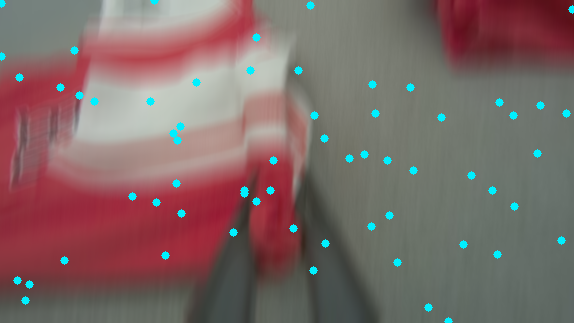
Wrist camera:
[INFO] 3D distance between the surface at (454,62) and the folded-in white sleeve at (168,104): 169 mm.
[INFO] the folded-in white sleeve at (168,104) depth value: 162 mm.
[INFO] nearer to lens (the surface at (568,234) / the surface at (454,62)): The surface at (568,234).
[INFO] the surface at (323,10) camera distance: 233 mm.
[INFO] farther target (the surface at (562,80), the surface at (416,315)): The surface at (562,80).
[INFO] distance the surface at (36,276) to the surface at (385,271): 163 mm.
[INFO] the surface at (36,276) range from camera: 131 mm.
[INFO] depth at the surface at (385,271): 117 mm.
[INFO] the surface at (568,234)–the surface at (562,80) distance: 89 mm.
